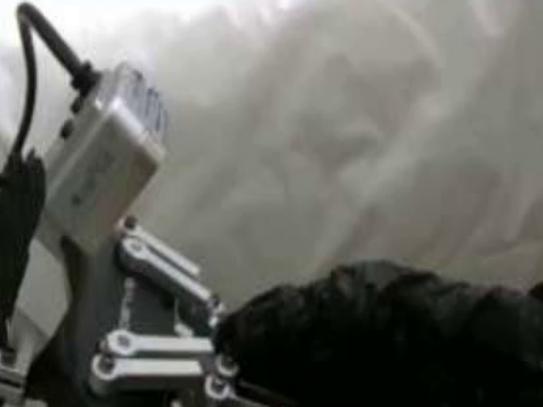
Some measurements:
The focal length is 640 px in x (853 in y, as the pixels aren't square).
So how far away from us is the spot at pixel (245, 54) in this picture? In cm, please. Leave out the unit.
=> 43.1
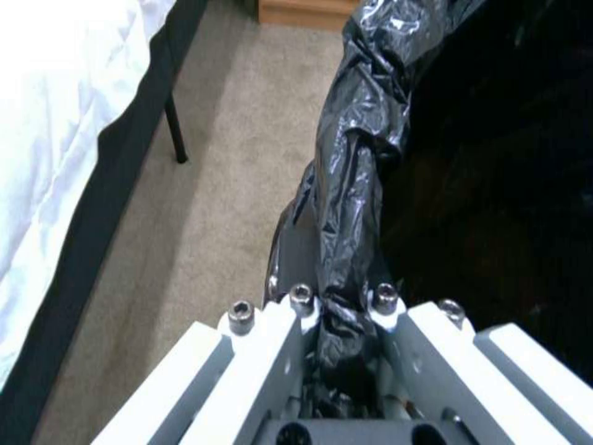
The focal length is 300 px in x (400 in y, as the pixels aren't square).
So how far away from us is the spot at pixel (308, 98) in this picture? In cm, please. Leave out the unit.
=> 92.0
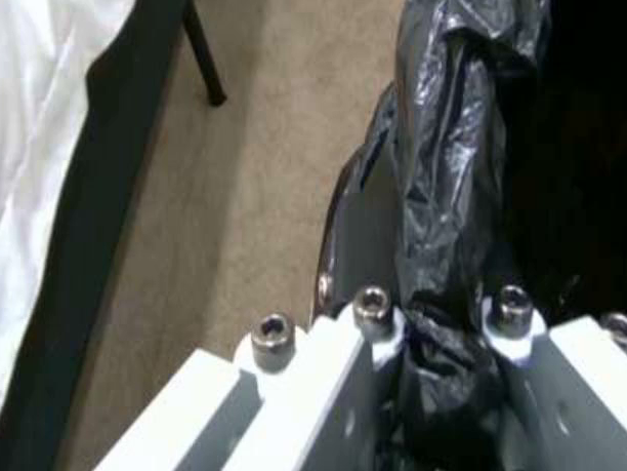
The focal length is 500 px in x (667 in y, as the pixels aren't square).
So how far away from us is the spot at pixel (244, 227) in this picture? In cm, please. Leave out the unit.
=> 69.4
